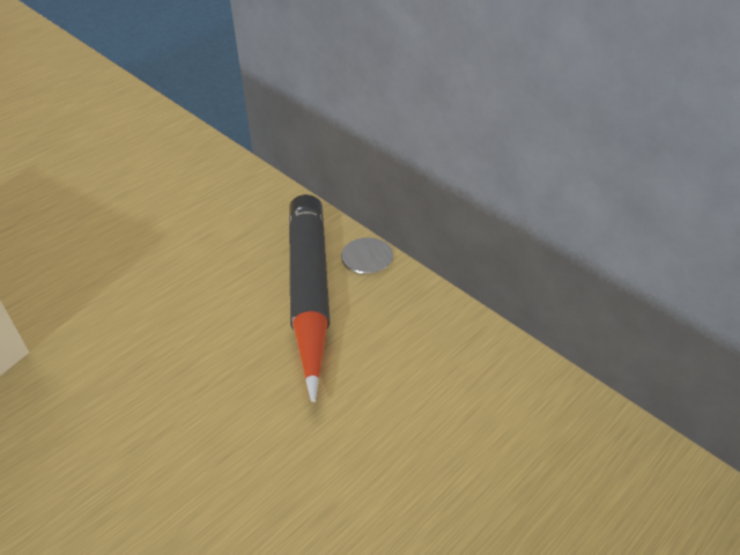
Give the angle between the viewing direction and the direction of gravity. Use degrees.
45
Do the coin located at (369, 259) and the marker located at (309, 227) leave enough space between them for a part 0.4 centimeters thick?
Yep
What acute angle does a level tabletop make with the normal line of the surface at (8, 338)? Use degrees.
0
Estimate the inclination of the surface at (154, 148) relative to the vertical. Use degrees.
90
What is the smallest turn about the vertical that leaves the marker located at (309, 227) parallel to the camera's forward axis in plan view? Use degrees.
5
